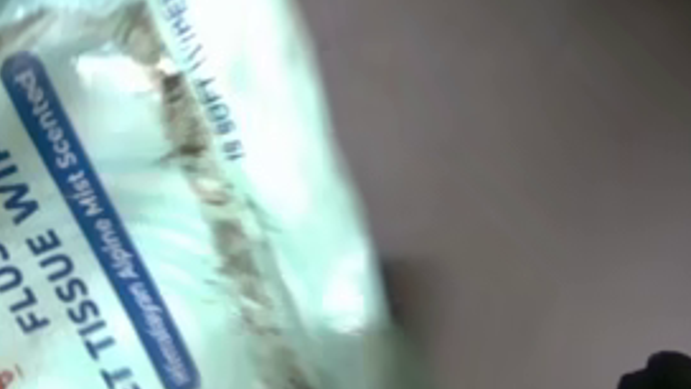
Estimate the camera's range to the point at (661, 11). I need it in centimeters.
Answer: 14.5 cm
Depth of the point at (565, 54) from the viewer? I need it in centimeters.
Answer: 14.2 cm
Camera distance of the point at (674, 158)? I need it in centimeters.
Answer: 15.4 cm
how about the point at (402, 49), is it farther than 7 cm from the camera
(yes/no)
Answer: yes
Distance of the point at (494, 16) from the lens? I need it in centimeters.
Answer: 13.6 cm
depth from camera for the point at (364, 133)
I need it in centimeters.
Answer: 13.4 cm
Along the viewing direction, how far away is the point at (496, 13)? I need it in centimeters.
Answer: 13.6 cm
